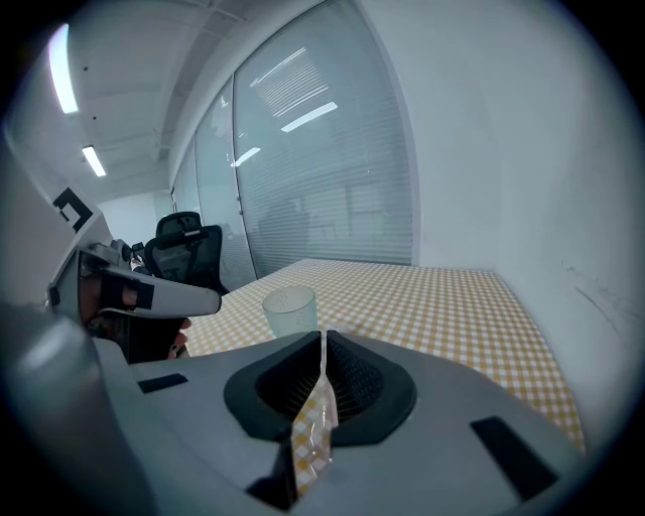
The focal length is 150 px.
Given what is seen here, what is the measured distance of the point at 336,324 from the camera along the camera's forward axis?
11.17 inches

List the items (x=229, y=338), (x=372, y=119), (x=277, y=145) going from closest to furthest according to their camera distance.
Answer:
(x=229, y=338)
(x=372, y=119)
(x=277, y=145)

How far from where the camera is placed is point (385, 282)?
0.421 meters

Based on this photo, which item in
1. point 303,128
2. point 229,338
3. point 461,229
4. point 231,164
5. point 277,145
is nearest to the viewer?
point 229,338

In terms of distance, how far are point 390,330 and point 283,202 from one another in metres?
0.767

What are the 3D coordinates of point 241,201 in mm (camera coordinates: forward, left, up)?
(1000, 605, 405)

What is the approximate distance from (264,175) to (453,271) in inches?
40.03

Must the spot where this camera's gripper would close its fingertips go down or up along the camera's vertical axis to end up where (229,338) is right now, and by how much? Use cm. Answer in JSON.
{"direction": "down", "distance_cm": 11.4}

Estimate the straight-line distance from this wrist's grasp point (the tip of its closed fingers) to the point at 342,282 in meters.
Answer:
0.358

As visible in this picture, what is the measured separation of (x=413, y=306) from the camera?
0.961 feet

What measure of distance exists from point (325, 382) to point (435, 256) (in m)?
0.506

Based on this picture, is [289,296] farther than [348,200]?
No

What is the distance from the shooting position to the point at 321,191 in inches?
25.59

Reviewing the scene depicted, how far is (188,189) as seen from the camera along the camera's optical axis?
68.52 inches

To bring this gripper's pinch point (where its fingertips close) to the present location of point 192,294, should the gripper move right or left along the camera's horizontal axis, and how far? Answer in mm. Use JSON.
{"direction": "left", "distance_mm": 105}

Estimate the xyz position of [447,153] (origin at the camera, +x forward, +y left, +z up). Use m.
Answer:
(0.343, -0.386, 0.321)

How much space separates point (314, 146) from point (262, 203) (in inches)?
18.57

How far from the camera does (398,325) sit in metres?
0.252

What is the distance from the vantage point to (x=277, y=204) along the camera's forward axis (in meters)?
0.815

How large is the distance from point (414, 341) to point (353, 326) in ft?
0.368

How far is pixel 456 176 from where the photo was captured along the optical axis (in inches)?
13.91

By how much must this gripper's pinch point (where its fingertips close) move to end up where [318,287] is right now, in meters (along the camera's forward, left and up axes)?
(0.342, 0.009, -0.040)

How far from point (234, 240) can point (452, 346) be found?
1441mm

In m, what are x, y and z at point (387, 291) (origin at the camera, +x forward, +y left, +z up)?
(0.372, -0.163, -0.091)

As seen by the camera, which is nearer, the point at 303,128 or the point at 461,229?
the point at 461,229

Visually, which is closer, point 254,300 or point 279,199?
point 254,300

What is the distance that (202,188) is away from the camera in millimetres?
1407
